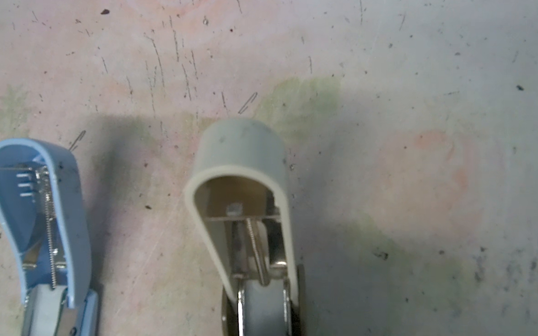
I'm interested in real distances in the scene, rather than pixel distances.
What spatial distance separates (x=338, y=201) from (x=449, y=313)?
5.5 centimetres

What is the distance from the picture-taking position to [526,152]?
0.407 ft

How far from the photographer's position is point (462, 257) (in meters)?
0.116

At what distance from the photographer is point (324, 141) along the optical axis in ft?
0.443

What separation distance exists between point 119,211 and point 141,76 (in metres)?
0.064

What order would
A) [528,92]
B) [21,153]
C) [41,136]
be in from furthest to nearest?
[41,136]
[528,92]
[21,153]

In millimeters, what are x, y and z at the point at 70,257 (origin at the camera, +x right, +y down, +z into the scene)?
(-74, 31, 111)

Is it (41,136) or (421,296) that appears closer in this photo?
(421,296)

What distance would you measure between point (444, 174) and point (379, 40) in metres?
0.063

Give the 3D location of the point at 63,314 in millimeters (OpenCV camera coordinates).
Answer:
(-77, 51, 111)

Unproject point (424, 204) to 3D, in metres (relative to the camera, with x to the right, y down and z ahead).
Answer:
(0.061, 0.014, 0.123)

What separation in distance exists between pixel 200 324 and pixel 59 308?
0.054 metres

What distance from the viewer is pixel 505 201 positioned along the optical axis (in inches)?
4.72

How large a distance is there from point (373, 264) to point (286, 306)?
44 millimetres

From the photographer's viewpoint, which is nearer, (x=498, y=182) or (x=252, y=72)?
(x=498, y=182)

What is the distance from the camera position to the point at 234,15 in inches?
6.27

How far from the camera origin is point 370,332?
0.112 m

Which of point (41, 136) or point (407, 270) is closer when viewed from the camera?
point (407, 270)

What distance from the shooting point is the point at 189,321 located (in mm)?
120

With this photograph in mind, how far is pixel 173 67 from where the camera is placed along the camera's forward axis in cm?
15.5

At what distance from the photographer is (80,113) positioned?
0.154m

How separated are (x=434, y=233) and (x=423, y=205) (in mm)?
10

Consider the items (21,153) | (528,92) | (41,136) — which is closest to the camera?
(21,153)
